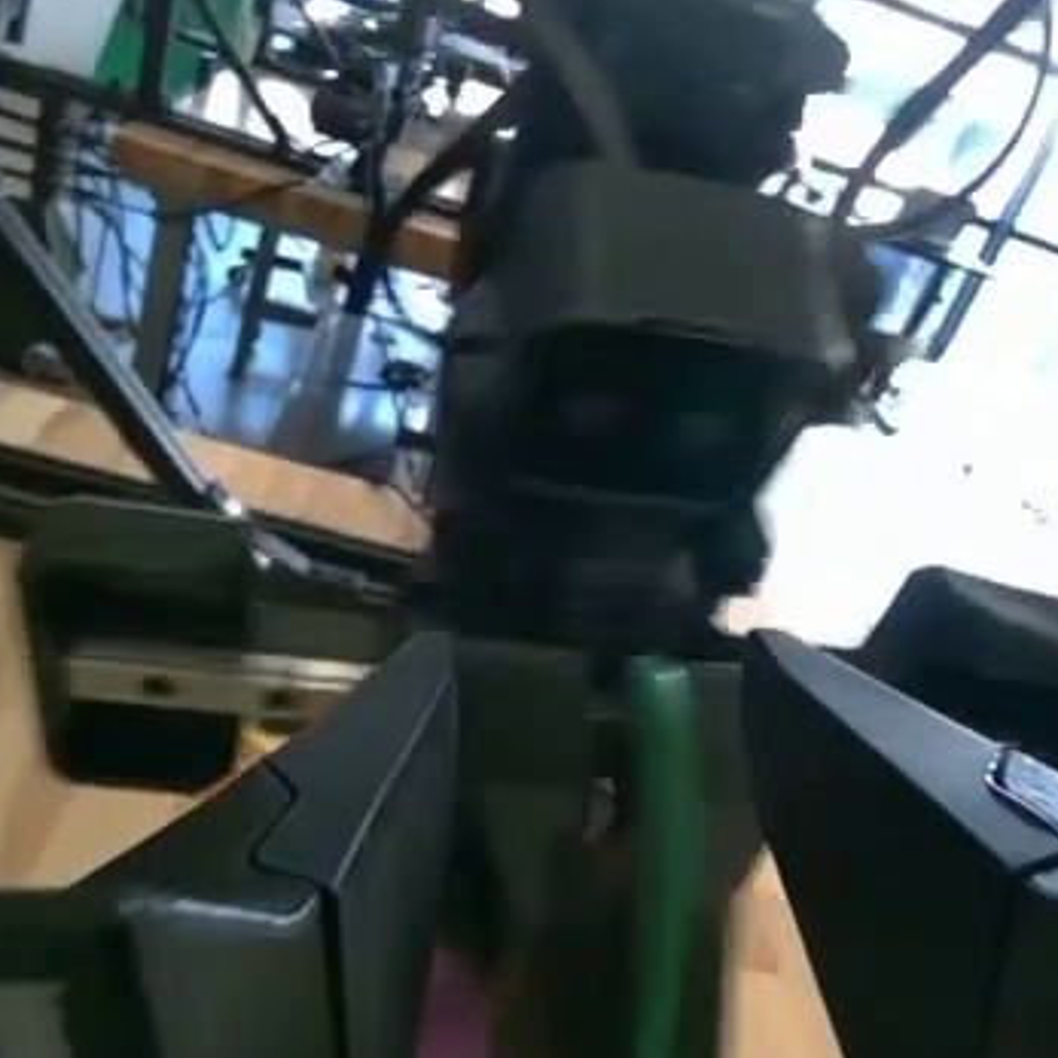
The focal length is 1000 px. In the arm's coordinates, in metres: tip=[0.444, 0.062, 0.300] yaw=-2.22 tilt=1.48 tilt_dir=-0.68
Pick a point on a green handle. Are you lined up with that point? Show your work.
Green handle: pixel (657, 794)
Going straight down, the gripper lands at: (519, 947)
Gap right in the image ≈ 0.015 m
Gap up in the image ≈ 0.012 m
Image right, in the arm's axes = (cos(yaw), sin(yaw)) = (cos(-2.22), sin(-2.22)) = (-0.605, -0.797)
Image up, in the arm's axes = (-sin(yaw), cos(yaw)) = (0.797, -0.605)
Move = gap right · image right + gap up · image up = 0.015 · (-0.605, -0.797) + 0.012 · (0.797, -0.605) = (0.000, -0.019) m
New position = tip + move = (0.444, 0.062) + (0.000, -0.019) = (0.444, 0.043) m
Distance to move = √(0.000² + (-0.019)²) = 0.019 m
Lined up (within 0.02 m)? 0.019 < 0.02, so yes
